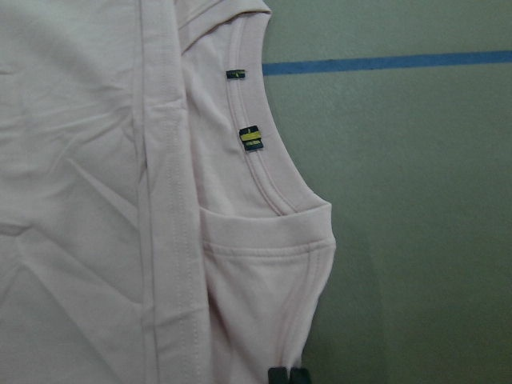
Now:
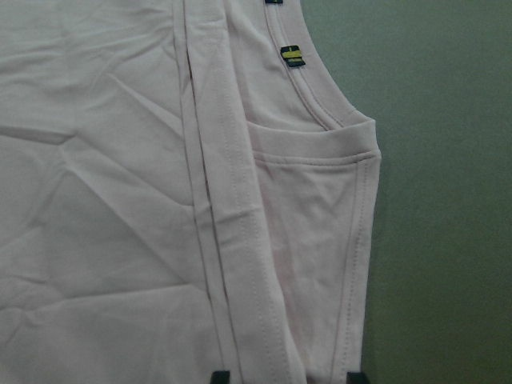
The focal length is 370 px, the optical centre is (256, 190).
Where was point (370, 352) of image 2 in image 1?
out of view
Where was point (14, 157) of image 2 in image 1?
out of view
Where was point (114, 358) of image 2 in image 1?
out of view
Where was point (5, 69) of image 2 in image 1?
out of view
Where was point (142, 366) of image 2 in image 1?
out of view
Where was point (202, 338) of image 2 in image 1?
out of view
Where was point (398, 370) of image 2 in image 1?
out of view
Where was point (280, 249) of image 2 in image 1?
out of view
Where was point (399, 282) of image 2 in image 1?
out of view
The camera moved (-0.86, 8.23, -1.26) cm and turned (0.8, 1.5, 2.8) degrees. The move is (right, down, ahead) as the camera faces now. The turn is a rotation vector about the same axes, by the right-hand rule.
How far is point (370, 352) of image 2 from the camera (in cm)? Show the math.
Same point in image 1: out of view, so can't triangulate
Depth ≈ 16.7 cm
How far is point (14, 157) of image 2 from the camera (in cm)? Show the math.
Same point in image 1: out of view, so can't triangulate
Depth ≈ 20.4 cm
